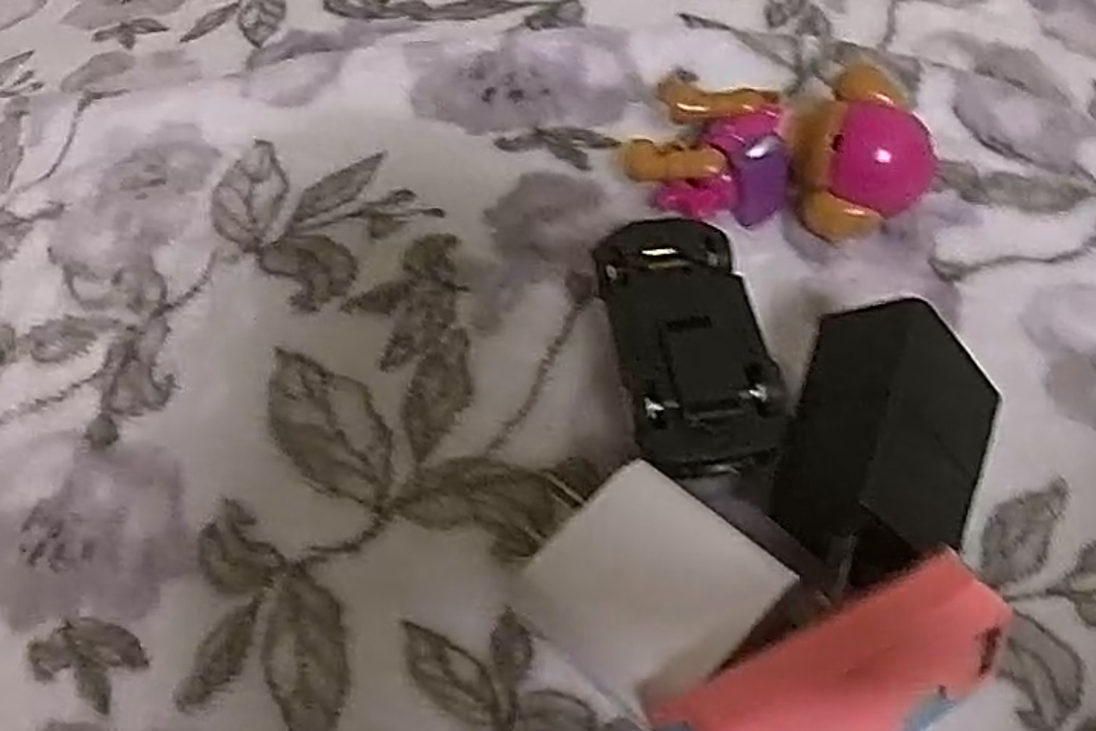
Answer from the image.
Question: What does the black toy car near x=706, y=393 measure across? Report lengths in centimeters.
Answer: Just about 3.4 centimeters.

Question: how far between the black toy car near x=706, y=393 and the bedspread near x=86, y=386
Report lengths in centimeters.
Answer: It comes to 17.6 centimeters.

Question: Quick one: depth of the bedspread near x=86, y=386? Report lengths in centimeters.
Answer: Looks like 22.8 centimeters.

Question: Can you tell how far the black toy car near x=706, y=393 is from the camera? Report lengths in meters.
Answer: Its depth is about 0.202 meters.

